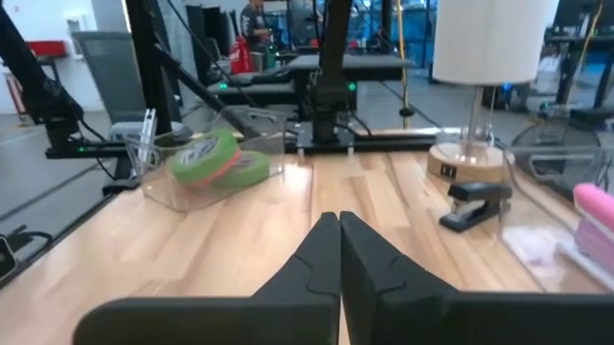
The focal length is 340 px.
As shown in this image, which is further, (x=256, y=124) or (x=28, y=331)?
(x=256, y=124)

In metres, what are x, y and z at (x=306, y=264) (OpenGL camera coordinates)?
(0.000, -0.019, -0.069)

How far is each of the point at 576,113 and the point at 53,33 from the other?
272.11 inches

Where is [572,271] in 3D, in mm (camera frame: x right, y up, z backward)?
(280, -104, -352)

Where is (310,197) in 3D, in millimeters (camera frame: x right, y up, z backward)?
(6, -41, -543)

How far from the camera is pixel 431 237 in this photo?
42.8cm

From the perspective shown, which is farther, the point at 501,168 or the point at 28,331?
the point at 501,168

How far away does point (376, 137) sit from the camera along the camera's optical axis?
0.775m

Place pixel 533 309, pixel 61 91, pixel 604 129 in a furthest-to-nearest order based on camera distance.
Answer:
pixel 604 129, pixel 61 91, pixel 533 309

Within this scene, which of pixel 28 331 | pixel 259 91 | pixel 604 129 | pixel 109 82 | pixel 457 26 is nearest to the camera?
pixel 28 331

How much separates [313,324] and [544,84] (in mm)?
5488

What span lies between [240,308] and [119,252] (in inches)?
17.84

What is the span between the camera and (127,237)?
449 millimetres

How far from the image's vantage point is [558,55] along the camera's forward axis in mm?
4219

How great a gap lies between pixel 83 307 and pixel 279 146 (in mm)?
393

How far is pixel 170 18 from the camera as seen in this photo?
5125 mm

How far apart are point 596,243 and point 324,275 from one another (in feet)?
1.300

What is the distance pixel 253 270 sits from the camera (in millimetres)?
379

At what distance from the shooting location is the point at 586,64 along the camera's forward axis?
4051mm

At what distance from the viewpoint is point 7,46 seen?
617mm

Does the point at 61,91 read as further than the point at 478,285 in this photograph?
Yes

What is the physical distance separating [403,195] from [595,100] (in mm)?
4921

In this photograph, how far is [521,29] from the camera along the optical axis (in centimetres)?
46.8
